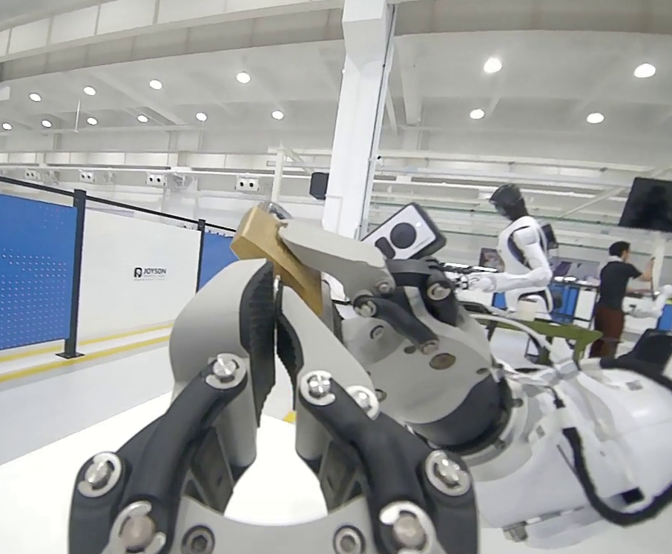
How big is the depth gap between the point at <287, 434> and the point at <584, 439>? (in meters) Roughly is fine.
0.4 metres
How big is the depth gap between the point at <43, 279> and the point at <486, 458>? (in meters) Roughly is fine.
1.8 metres
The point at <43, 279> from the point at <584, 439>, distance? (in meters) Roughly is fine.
2.7 metres
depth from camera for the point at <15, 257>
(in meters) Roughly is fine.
1.8 metres
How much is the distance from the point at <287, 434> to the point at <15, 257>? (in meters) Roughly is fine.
2.1 metres
